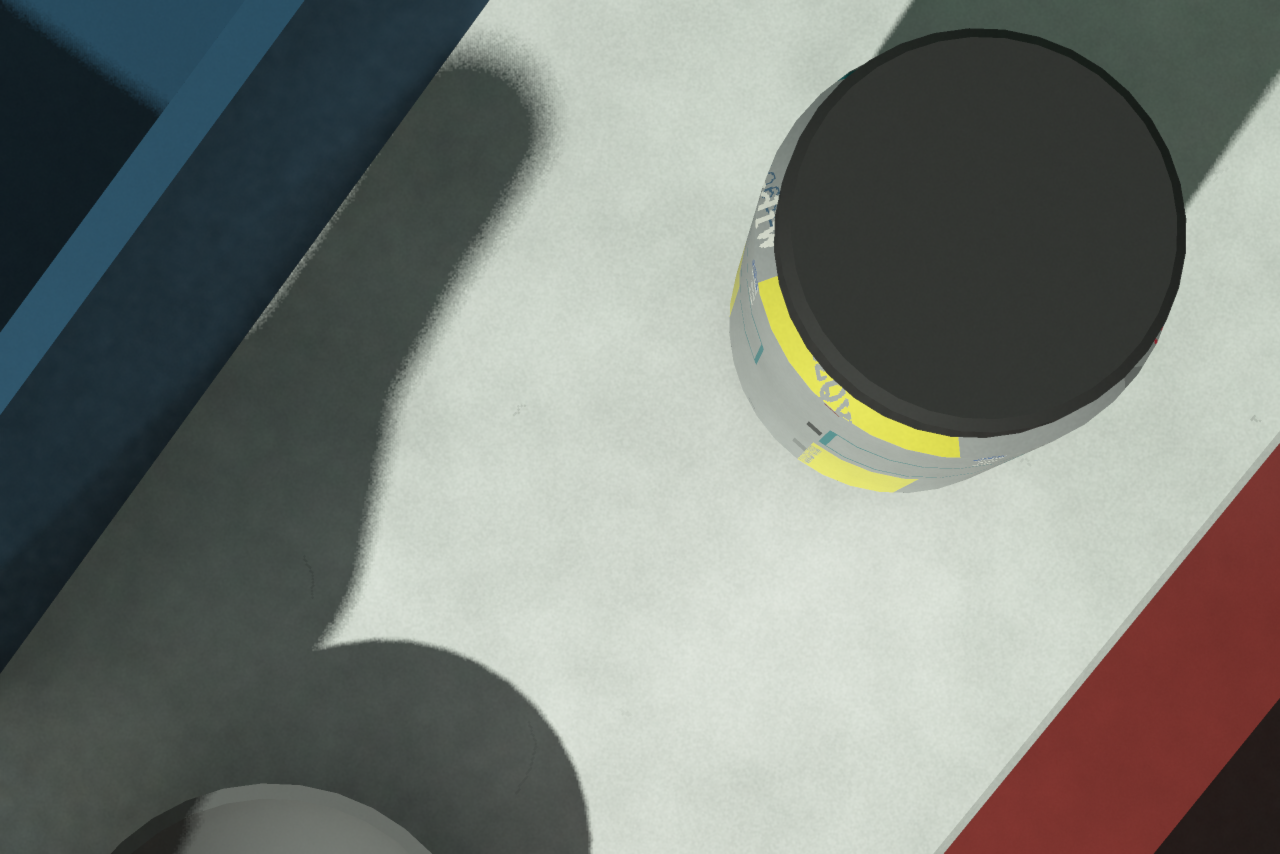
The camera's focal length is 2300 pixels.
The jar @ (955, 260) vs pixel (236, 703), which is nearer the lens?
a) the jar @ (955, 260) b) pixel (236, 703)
a) the jar @ (955, 260)

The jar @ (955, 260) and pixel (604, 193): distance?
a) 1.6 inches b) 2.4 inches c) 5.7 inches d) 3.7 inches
c) 5.7 inches

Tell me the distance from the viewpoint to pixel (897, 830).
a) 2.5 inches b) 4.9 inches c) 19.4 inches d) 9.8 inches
c) 19.4 inches

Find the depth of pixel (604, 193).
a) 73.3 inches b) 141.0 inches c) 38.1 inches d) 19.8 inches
d) 19.8 inches

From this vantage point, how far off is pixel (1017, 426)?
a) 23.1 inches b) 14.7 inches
b) 14.7 inches

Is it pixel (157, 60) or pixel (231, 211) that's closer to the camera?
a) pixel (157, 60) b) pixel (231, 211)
b) pixel (231, 211)

